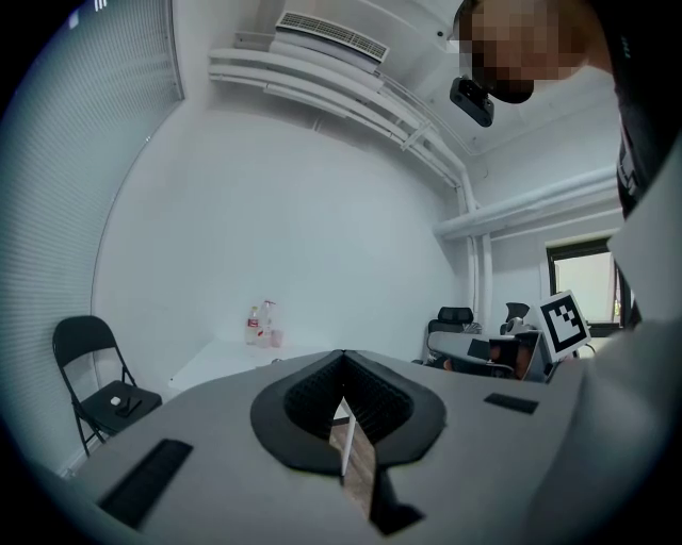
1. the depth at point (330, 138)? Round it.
~133 centimeters.
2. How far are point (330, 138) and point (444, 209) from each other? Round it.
~180 centimeters.
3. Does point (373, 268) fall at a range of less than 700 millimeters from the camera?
No.
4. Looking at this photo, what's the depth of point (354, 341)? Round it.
~123 centimeters.
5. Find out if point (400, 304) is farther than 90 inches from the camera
No.
